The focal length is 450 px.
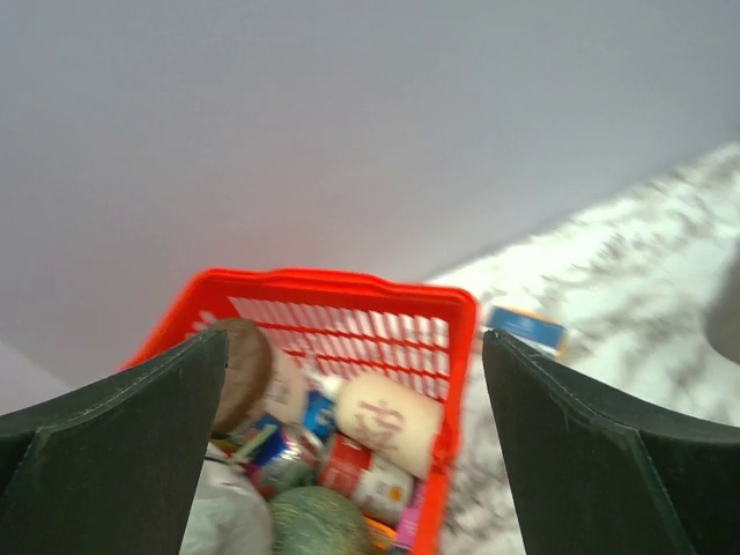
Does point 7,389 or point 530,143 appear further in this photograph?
point 530,143

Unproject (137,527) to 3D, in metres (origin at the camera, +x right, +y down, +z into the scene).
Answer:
(-0.049, 0.051, 0.093)

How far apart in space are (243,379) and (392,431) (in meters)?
0.151

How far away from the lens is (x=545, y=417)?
98 millimetres

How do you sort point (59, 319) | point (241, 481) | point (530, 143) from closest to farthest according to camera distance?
point (241, 481) < point (59, 319) < point (530, 143)

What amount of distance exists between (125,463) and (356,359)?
0.436 m

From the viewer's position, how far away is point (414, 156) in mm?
596

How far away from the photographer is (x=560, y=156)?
0.695 meters

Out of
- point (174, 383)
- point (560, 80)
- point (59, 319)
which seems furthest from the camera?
point (560, 80)

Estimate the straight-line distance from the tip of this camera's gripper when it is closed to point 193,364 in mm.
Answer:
50

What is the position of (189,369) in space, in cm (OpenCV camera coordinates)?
(-4.9, 2.3, 11.9)

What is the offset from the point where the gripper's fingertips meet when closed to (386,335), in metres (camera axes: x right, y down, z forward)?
(0.021, 0.037, 0.327)

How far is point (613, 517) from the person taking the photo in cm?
7.1

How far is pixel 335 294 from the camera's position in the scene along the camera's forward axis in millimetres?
440

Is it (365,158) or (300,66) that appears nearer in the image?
(300,66)

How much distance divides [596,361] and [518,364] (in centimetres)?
53.1

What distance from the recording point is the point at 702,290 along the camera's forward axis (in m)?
0.606

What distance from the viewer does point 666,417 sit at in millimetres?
78

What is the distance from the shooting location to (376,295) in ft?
1.395

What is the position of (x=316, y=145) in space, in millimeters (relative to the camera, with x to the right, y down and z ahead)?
(-67, -162, 532)

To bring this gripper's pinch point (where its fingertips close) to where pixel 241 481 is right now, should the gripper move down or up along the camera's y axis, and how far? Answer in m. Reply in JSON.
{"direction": "down", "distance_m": 0.147}

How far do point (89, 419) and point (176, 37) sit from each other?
1.413ft

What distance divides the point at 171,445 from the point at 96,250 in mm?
491

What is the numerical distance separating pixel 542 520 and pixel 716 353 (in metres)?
0.591

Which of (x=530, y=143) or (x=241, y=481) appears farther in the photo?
(x=530, y=143)

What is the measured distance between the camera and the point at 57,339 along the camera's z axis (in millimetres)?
573

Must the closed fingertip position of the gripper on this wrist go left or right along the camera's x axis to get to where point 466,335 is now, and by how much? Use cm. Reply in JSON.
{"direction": "right", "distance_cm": 8.0}
